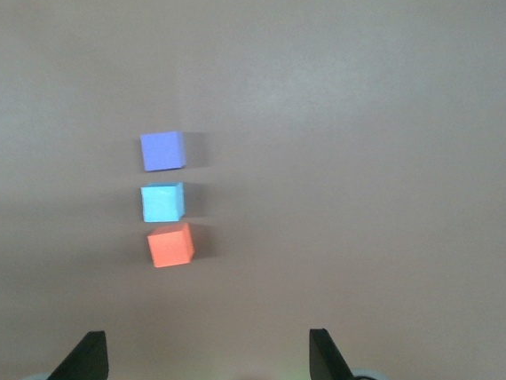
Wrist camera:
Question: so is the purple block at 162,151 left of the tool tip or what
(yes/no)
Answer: yes

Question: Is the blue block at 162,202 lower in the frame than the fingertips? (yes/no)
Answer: no

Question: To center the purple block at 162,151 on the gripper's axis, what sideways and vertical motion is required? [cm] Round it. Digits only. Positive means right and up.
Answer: (-10, 11)

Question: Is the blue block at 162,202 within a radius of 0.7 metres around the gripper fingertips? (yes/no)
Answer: yes

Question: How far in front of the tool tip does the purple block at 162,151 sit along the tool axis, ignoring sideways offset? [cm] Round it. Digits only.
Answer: 42

